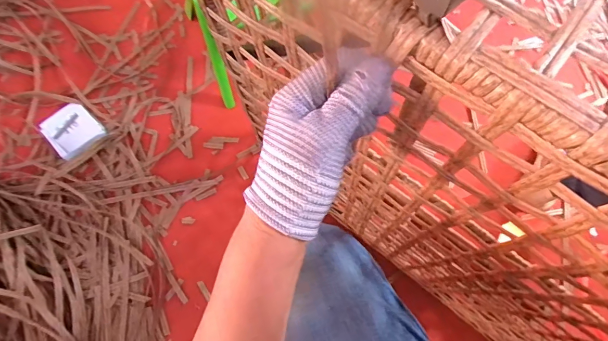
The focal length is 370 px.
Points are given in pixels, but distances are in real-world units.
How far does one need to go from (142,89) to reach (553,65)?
96.1cm

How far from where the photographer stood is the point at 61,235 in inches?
31.65

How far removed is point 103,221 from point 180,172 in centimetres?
19.6

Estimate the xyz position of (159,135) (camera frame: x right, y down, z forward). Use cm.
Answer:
(-35.9, -8.7, 91.8)

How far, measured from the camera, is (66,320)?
0.712 meters

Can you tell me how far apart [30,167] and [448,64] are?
3.376ft

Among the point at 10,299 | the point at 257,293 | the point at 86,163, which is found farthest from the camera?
the point at 86,163

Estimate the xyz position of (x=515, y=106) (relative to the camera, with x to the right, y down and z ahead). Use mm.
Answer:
(107, -32, 188)

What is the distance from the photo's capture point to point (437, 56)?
19.7 cm

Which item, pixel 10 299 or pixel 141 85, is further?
pixel 141 85

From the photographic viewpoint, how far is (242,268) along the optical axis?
21.2 cm

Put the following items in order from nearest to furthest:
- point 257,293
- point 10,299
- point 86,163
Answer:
point 257,293 < point 10,299 < point 86,163

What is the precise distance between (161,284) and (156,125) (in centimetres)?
38.7

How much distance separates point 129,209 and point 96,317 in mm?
229

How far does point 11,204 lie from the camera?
2.631 ft

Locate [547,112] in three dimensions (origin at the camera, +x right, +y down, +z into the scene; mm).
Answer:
(119, -29, 181)

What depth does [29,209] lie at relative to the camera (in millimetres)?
816

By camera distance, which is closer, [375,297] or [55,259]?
[375,297]

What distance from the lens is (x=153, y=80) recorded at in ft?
3.222

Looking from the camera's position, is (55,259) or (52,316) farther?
(55,259)

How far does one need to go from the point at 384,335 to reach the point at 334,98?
0.192 metres

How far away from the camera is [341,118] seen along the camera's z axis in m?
0.213

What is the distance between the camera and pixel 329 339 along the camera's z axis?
0.914ft
